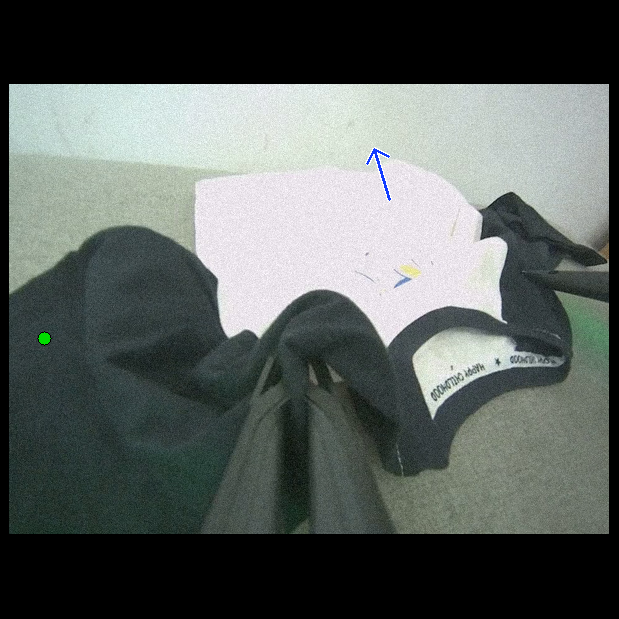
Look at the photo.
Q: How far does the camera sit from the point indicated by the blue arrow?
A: 49.8 cm
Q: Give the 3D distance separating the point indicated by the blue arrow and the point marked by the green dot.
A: 50.9 cm
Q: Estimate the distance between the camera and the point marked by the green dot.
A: 13.4 cm
